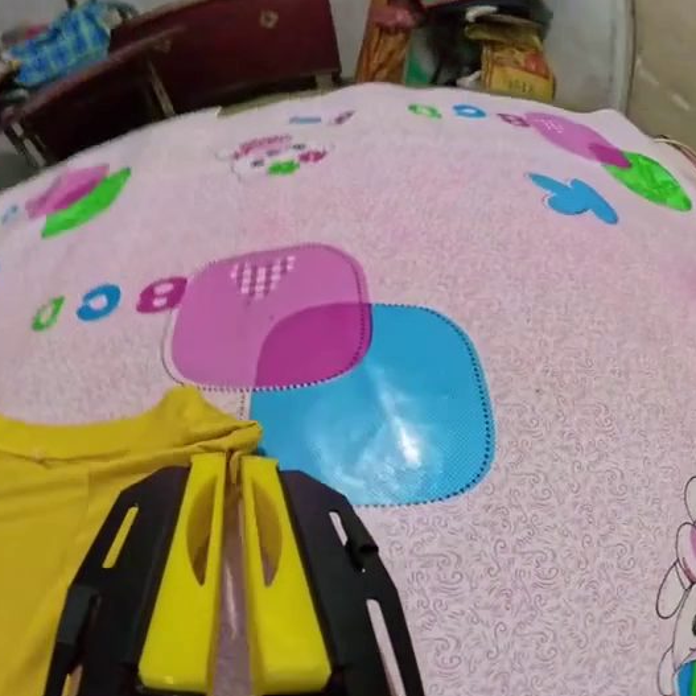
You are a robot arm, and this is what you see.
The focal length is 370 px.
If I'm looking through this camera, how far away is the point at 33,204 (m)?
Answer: 0.384 m.
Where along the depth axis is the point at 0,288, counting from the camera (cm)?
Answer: Around 27.3 cm.
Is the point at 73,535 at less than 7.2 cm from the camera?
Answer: No.
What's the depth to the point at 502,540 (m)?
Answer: Looks like 0.141 m.
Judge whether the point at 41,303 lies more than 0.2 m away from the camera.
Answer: Yes.
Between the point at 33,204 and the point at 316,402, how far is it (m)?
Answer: It comes to 0.512 m.
